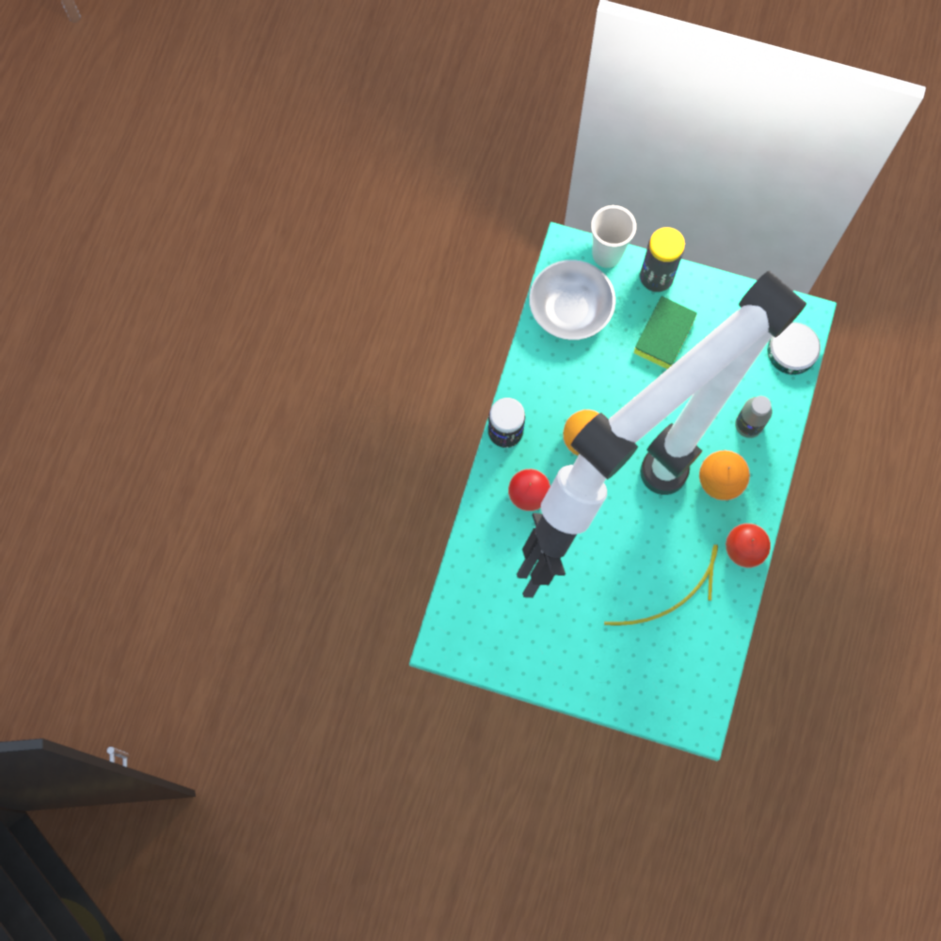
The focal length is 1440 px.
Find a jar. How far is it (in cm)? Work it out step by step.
Pixel: (506, 422)
Endpoints: (488, 422), (524, 422)
Span in the image = 524 − 488 = 36 px
Real span ≈ 5.8 cm
Distance = focal length × real span ÷ span in the image = 1440 × 5.8 ÷ 36 = 232.0 cm
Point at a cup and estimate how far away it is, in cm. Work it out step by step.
Pixel: (613, 232)
Endpoints: (614, 206), (614, 265)
Span in the image = 265 − 206 = 59 px
Real span ≈ 10.3 cm
Distance = focal length × real span ÷ span in the image = 1440 × 10.3 ÷ 59 = 251.4 cm
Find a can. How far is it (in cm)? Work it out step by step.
Pixel: (794, 349)
Endpoints: (773, 364), (817, 335)
Span in the image = √((817 − 773)² + (364 − 335)²) = 53 px
Real span ≈ 9.1 cm
Distance = focal length × real span ÷ span in the image = 1440 × 9.1 ÷ 53 = 247.2 cm
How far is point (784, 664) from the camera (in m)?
3.04
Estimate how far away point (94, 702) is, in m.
3.01
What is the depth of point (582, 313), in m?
2.47
